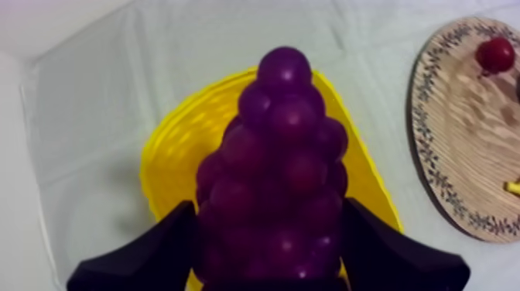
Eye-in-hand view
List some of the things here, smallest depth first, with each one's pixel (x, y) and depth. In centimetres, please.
1. yellow object: [511, 187], 29.9 cm
2. red cherry tomato: [495, 56], 30.0 cm
3. yellow object: [172, 155], 30.3 cm
4. round wooden plate: [464, 126], 33.0 cm

